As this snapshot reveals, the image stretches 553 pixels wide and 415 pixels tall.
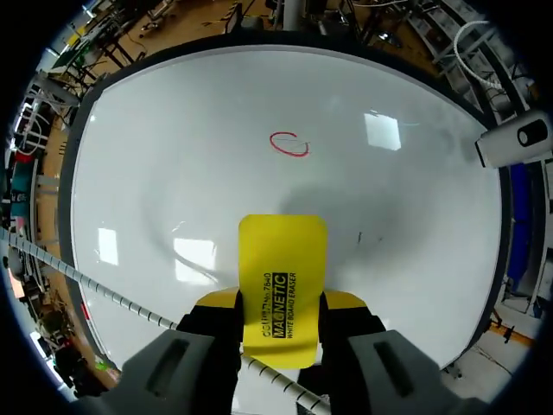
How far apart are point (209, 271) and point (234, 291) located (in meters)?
0.084

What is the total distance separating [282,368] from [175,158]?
20.6 cm

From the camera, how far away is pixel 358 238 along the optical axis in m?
0.164

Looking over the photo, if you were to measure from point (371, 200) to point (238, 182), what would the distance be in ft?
0.422

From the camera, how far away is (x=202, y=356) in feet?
0.137

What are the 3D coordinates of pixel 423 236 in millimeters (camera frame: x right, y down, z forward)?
(169, 29, 166)

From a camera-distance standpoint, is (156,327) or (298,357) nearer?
(298,357)

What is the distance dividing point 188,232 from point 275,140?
0.398 ft

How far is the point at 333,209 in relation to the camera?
0.538 ft

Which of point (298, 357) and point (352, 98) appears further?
point (352, 98)

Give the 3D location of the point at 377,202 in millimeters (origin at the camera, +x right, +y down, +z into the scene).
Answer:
(96, -9, 165)

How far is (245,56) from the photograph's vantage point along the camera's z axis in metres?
0.164

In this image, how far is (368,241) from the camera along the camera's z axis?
0.165 metres

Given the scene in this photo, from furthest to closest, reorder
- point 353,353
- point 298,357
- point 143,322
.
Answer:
point 143,322
point 298,357
point 353,353

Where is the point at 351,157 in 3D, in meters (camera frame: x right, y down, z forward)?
(0.069, -0.053, 0.165)

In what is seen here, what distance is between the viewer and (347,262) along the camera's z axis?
6.45 inches

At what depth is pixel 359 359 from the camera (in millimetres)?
41

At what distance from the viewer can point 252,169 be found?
0.163m

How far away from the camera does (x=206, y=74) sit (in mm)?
163

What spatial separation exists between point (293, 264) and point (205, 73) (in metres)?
0.233

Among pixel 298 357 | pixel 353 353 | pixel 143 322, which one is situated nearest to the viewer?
pixel 353 353

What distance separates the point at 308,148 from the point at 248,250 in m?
0.116

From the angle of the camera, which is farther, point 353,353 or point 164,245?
point 164,245
